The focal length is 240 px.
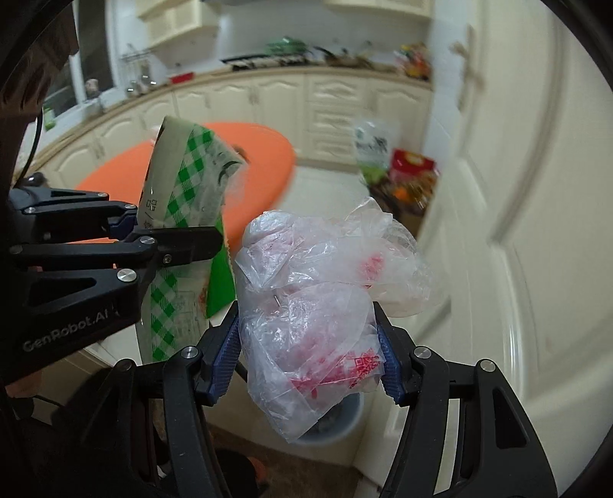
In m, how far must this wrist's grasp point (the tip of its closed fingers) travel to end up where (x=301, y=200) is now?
1.293

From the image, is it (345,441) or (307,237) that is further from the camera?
(345,441)

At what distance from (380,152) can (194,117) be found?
57.37 inches

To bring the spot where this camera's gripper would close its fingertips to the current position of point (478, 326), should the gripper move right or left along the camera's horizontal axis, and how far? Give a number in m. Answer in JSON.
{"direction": "right", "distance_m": 0.225}

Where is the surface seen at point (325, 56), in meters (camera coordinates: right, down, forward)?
(0.148, -1.279, 1.209)

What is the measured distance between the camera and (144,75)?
1.429 metres

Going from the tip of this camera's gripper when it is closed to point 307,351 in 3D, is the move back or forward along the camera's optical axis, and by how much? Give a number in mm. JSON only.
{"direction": "back", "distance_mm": 47}

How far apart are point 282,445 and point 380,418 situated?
1.041 feet

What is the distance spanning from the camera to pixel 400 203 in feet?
2.986

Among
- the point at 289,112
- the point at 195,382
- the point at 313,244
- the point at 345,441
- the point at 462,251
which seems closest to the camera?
the point at 195,382

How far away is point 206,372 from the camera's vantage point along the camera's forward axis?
6.6cm

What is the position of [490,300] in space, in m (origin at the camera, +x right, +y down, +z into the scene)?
(0.231, 0.067, 0.218)

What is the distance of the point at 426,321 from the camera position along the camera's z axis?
444 mm

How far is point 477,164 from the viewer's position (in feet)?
1.063

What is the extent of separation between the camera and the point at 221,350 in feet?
0.251

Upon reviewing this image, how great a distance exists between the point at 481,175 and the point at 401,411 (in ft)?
1.630

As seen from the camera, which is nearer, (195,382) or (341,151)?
(195,382)

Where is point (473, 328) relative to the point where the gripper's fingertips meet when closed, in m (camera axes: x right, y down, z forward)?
(0.228, 0.075, 0.114)

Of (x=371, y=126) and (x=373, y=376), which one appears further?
(x=371, y=126)

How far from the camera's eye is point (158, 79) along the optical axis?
162.4 centimetres

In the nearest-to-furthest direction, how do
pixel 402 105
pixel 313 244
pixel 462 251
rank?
pixel 313 244
pixel 462 251
pixel 402 105

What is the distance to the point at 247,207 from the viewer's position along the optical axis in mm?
245

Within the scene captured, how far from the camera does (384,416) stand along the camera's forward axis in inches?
18.34

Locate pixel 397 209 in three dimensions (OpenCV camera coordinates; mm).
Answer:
(387, -150, 911)

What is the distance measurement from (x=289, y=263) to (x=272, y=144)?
322 mm

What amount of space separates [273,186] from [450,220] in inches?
15.98

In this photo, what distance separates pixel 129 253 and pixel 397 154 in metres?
1.221
